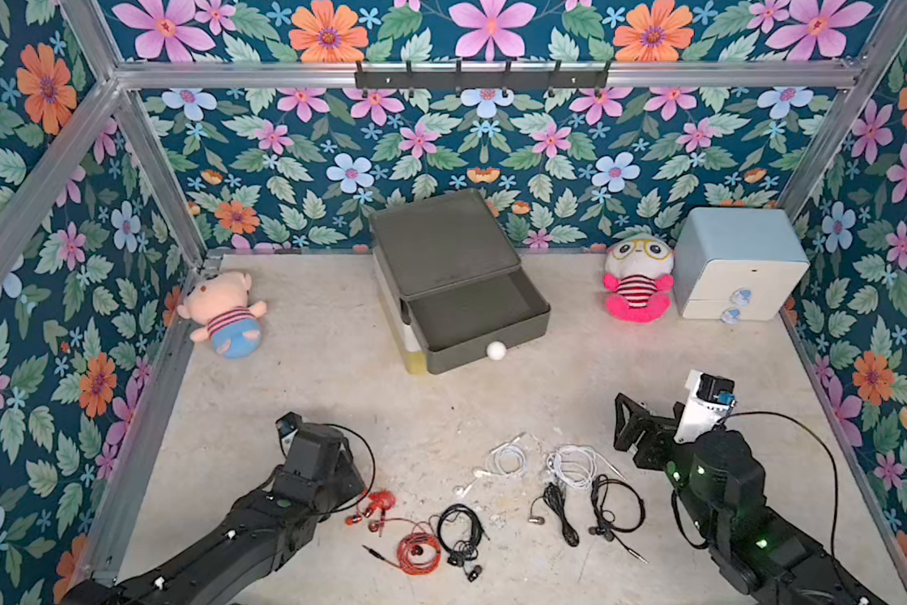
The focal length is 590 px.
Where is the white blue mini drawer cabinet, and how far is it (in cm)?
(730, 265), 100.8 cm
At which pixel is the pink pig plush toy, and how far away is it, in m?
(218, 300), 1.057 m
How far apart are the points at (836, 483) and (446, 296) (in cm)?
53.3
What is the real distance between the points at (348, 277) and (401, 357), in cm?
23.2
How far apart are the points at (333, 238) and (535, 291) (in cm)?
51.4
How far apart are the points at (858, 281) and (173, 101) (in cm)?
118.8
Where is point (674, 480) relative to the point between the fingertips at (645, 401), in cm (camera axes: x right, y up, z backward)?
-0.6, -7.5, 12.1
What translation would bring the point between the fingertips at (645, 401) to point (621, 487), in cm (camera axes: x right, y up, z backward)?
-1.0, -14.5, -8.3
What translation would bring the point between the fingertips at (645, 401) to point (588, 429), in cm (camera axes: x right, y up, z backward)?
-4.5, -7.1, -15.2
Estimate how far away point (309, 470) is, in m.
0.69
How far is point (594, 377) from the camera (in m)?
1.04
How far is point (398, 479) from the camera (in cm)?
92.2
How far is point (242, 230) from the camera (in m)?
1.22
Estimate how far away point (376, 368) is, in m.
1.06
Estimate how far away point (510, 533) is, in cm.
87.1
